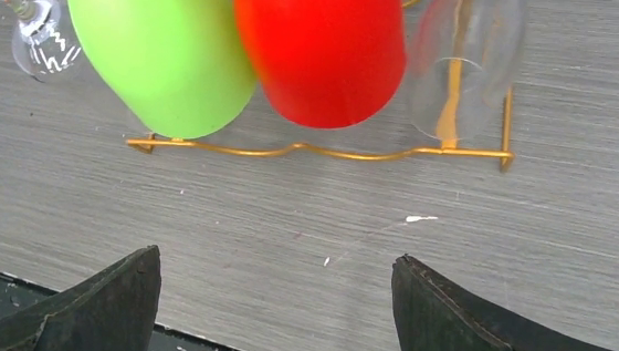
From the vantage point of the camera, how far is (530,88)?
0.427 meters

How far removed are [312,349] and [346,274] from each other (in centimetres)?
7.2

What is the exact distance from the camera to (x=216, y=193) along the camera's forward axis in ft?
1.509

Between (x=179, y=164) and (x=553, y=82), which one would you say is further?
(x=179, y=164)

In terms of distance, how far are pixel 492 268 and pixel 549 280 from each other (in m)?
0.044

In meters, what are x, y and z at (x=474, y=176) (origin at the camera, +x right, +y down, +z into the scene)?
(0.140, 0.002, 0.418)

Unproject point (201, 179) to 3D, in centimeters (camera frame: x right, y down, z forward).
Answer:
(-10.7, 0.5, 46.6)

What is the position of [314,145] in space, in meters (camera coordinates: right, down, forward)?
(0.004, -0.027, 0.452)

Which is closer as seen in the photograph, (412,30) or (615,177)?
(615,177)

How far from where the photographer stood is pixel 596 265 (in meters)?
0.384

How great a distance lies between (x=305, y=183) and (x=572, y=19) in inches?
10.66

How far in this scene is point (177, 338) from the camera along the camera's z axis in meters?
0.433

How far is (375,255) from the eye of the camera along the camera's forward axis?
0.418 meters

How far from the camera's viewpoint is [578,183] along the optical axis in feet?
1.316

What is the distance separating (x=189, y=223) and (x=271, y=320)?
12.3cm

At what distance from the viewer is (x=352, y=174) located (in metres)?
0.439

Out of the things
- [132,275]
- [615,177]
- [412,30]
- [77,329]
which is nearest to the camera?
[77,329]

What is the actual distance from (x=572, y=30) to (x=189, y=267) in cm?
40.1

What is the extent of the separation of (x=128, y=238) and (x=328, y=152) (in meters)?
0.217

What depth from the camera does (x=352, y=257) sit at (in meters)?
0.421

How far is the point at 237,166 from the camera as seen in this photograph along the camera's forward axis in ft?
1.515

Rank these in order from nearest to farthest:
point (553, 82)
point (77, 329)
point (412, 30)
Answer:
1. point (77, 329)
2. point (553, 82)
3. point (412, 30)
